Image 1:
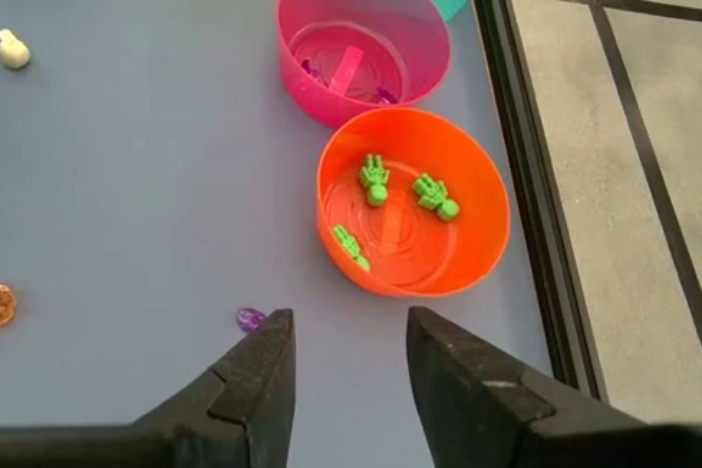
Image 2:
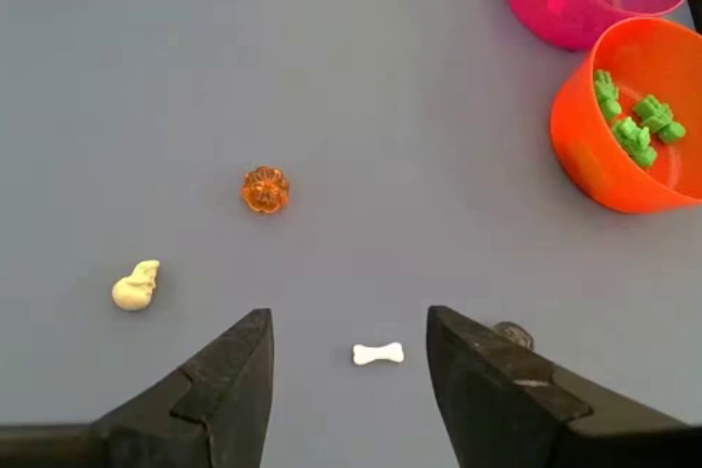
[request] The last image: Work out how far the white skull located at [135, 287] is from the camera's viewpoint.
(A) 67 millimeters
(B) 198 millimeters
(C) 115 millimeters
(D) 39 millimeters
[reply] (B) 198 millimeters
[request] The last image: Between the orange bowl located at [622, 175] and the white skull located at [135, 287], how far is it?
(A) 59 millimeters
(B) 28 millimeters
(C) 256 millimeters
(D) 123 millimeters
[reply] (C) 256 millimeters
